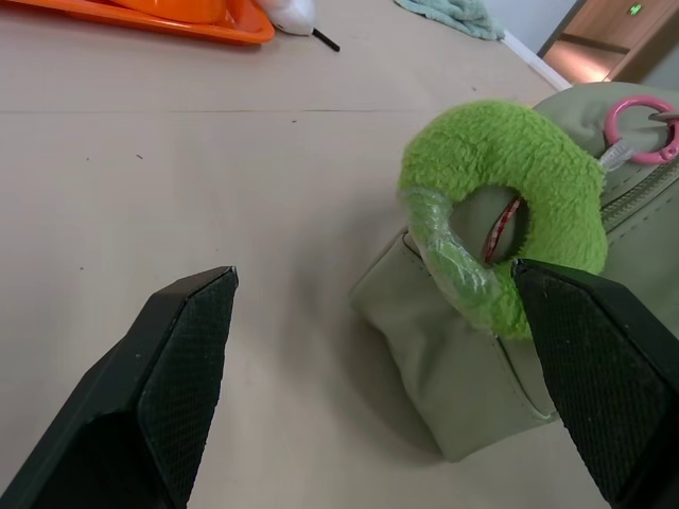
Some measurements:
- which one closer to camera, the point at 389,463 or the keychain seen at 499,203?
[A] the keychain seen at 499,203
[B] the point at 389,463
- [A] the keychain seen at 499,203
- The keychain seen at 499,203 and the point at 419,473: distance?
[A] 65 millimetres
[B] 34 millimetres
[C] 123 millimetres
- [C] 123 millimetres
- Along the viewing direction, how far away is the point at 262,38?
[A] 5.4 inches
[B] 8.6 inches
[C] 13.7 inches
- [C] 13.7 inches
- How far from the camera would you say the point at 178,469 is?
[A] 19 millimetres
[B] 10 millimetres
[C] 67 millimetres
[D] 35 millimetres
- [C] 67 millimetres
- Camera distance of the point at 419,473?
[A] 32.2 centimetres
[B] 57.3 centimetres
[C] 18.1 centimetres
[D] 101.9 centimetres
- [C] 18.1 centimetres
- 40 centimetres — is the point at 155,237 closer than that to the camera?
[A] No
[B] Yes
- [B] Yes
